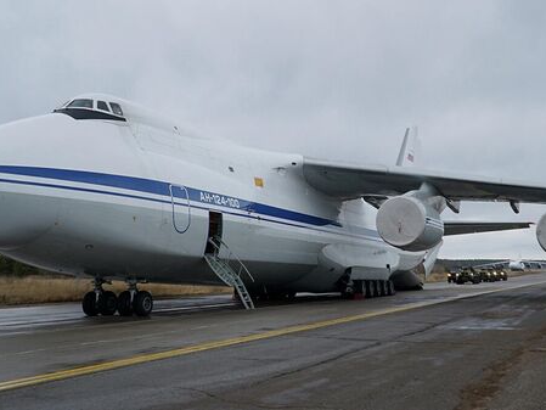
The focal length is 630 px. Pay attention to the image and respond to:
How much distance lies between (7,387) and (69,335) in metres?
4.60

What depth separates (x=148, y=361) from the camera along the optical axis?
6.80 metres

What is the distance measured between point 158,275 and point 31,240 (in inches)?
153

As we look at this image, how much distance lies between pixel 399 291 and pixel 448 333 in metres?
20.7

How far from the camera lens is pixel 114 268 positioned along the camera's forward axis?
13320mm

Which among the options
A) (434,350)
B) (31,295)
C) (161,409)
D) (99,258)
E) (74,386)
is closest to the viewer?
(161,409)

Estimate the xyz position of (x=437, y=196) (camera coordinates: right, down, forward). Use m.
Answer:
(5.03, -0.26, 19.53)

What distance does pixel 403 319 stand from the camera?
12.2m

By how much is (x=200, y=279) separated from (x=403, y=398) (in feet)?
37.5

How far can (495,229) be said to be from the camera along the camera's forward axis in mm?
28466

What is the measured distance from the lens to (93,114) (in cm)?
1340

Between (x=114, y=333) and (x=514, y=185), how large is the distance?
40.6 ft

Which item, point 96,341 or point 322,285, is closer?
point 96,341

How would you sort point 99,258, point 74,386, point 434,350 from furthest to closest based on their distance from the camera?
point 99,258, point 434,350, point 74,386

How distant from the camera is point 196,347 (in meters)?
7.99

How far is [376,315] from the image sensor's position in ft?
42.9

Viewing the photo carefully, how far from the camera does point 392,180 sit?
62.7ft

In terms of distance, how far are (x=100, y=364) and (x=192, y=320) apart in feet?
19.2

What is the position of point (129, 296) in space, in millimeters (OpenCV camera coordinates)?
(-3210, 2041, 13915)

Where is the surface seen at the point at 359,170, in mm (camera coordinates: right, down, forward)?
(2516, -995, 18478)

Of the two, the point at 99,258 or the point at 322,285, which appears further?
the point at 322,285

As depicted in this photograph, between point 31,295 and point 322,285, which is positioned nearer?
point 322,285

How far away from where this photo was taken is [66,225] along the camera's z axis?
11578 mm
